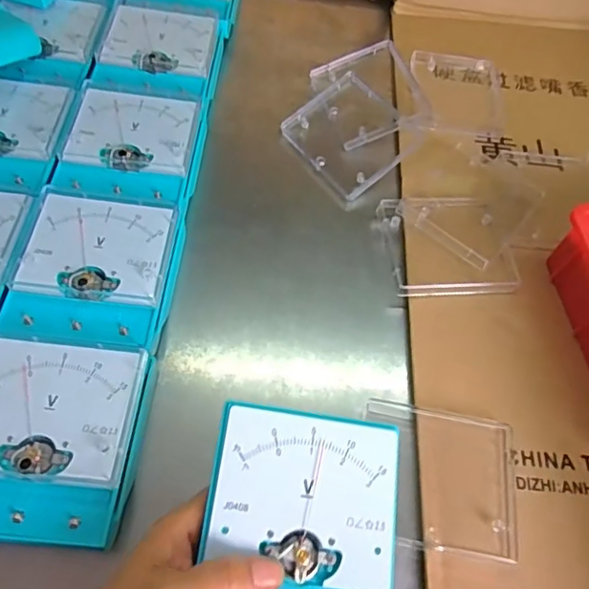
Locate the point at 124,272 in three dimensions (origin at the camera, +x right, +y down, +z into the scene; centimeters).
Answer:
(-11.6, -1.5, 36.2)

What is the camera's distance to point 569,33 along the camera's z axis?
0.571m

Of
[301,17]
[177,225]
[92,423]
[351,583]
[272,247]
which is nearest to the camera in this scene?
[351,583]

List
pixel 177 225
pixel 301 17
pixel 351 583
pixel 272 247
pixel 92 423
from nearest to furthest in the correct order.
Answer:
pixel 351 583 < pixel 92 423 < pixel 177 225 < pixel 272 247 < pixel 301 17

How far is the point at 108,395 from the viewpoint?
1.041 feet

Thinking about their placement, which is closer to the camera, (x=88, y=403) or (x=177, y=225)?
(x=88, y=403)

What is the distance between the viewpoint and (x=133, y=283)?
0.358m

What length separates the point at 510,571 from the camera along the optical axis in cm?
31.1

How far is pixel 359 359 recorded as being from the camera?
0.384 m

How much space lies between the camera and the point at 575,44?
56.4 centimetres

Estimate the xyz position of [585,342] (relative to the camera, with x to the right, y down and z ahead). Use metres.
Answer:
(0.211, 0.035, 0.385)

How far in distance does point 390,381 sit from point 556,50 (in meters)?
0.422

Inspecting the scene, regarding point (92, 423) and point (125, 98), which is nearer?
point (92, 423)

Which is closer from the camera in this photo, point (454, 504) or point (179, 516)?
point (179, 516)

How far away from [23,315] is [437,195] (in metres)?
0.329

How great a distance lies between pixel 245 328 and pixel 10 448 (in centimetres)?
16.4

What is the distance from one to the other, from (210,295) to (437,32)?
389 mm

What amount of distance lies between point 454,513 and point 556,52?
1.592 ft

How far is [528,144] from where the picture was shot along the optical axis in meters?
0.492

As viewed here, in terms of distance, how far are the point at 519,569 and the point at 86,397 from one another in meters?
0.275

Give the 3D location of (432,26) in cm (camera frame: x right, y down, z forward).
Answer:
(14.7, -28.6, 56.7)

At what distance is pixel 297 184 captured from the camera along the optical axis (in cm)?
46.2

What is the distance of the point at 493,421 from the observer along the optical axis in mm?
352
